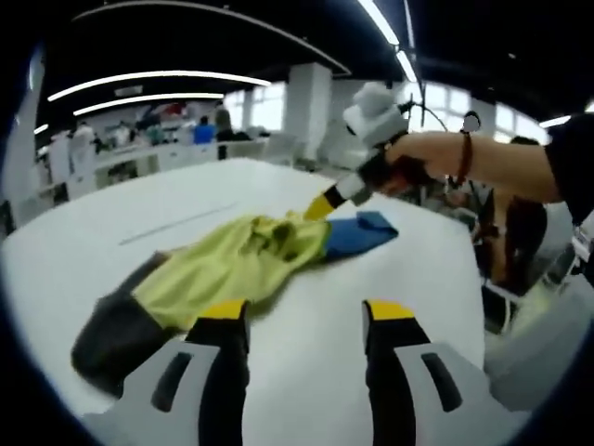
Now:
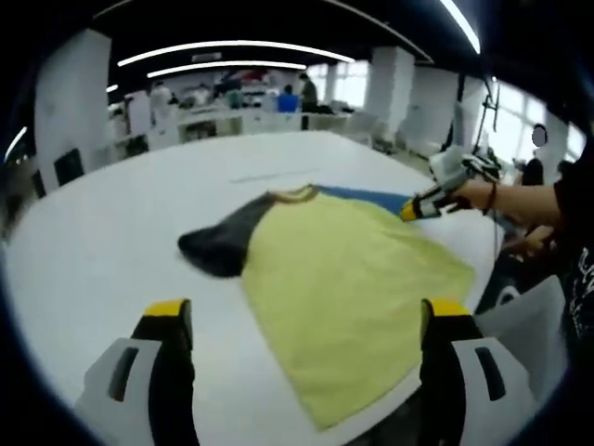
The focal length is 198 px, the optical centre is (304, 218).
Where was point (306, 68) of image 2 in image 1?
[224, 96]
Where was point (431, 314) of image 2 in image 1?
on the gripper
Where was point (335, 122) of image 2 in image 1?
[253, 147]
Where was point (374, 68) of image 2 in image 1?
[291, 88]
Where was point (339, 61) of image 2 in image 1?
[256, 86]
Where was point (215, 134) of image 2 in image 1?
[136, 175]
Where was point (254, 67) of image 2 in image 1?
[174, 100]
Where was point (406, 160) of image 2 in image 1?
[331, 174]
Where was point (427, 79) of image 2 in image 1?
[345, 91]
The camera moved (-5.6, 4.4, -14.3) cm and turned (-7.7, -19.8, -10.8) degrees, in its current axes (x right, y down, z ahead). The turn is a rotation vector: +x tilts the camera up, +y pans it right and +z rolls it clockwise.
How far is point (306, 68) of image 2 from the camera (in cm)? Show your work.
In image 1: (224, 96)
Lens distortion: too large to triangulate
Depth: about 525.5 cm
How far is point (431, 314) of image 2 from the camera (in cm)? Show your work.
In image 1: it moves with the camera, so can't triangulate
Depth: about 7.4 cm
